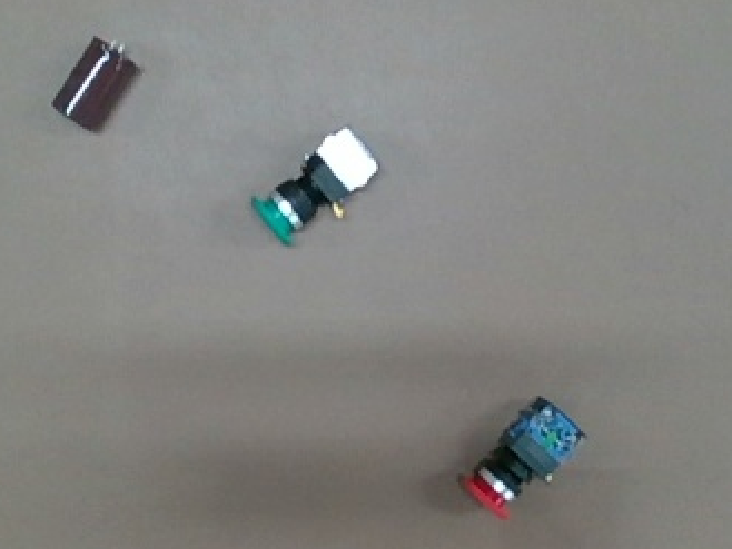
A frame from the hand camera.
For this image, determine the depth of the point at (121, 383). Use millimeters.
Around 561 millimeters.
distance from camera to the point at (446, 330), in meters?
Around 0.571 meters.
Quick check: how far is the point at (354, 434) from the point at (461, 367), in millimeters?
Around 84 millimeters.
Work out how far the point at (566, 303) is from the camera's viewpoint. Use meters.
Around 0.574 meters.
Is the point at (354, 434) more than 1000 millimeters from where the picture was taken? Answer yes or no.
No.
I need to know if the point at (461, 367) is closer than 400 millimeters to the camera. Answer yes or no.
No.
